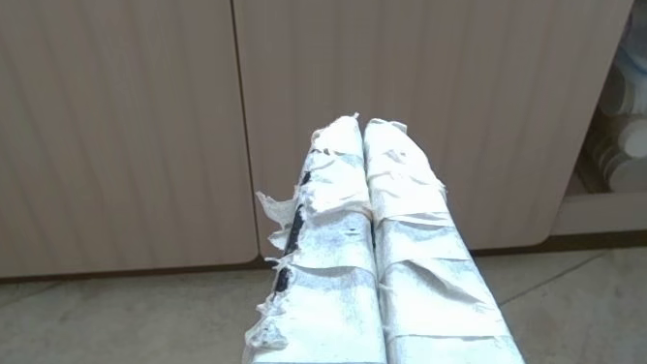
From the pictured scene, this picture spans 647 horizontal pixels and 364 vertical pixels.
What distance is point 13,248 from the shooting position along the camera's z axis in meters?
0.857

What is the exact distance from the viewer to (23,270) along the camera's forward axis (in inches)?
34.94

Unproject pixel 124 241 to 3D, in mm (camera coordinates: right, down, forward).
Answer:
(-273, 81, 861)

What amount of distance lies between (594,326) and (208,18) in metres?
0.668

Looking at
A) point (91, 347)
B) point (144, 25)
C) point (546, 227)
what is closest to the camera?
point (144, 25)

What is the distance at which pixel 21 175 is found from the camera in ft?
2.505

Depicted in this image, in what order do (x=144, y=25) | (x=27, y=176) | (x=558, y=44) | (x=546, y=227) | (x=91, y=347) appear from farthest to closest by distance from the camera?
(x=546, y=227) > (x=91, y=347) > (x=27, y=176) > (x=558, y=44) > (x=144, y=25)

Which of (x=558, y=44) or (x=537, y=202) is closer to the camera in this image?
(x=558, y=44)

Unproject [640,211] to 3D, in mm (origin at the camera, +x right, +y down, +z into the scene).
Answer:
(463, 43, 940)

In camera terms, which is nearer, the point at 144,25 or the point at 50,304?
the point at 144,25

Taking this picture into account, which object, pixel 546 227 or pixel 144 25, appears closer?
pixel 144 25

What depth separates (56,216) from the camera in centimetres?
81.9

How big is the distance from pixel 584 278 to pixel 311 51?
568 mm

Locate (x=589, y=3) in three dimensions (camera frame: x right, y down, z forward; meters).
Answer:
(0.275, -0.186, 0.666)

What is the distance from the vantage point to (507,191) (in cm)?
85.4

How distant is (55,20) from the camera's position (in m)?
0.626

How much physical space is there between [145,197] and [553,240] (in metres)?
0.611

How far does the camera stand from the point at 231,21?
2.102 feet

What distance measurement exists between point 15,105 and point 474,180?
56.2 cm

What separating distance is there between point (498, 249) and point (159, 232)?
20.25 inches

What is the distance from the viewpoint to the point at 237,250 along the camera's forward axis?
89.2 centimetres

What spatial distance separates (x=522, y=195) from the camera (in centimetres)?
86.3

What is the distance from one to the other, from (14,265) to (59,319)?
102 millimetres
